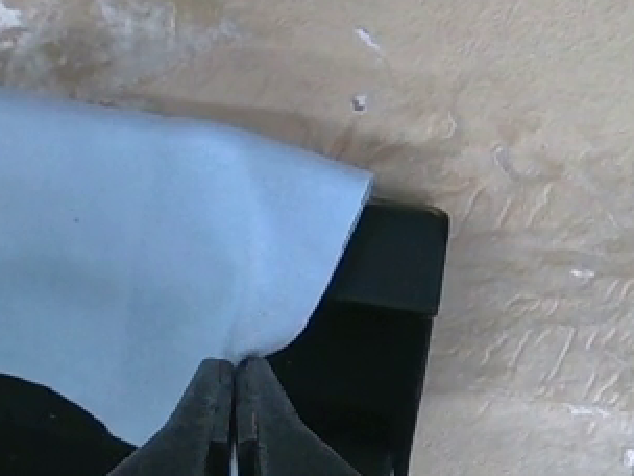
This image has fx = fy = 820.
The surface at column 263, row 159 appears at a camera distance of 150mm.
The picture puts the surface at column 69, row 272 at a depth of 156mm.
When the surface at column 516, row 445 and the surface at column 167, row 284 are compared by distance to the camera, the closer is the surface at column 167, row 284.
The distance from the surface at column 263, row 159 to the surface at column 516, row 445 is 88mm.
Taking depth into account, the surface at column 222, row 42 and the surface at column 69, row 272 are 60mm apart.
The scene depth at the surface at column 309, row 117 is 179mm.
